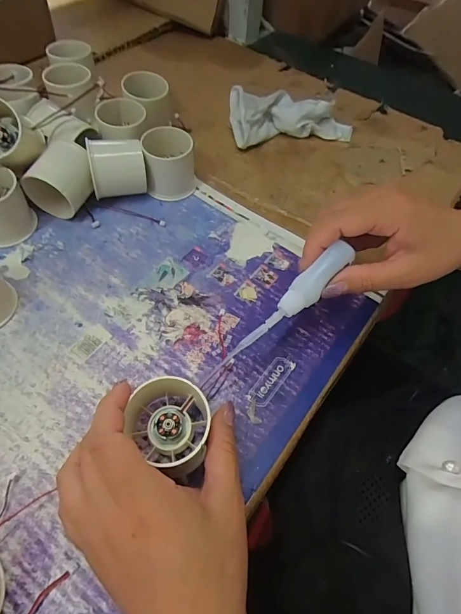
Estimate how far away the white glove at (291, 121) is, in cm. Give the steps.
Edges: (230, 126), (352, 126)
Actual span ≈ 15.2 cm
Apparent span = 352 - 230 = 122 px
Focal length ≈ 370 px
Depth = focal length · actual span / apparent span = 370 · 15.2 / 122 = 46.1 cm
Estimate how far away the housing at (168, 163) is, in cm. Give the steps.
Edges: (168, 126), (168, 201)
Actual span ≈ 7.8 cm
Apparent span = 201 - 126 = 75 px
Depth = focal length · actual span / apparent span = 370 · 7.8 / 75 = 38.5 cm
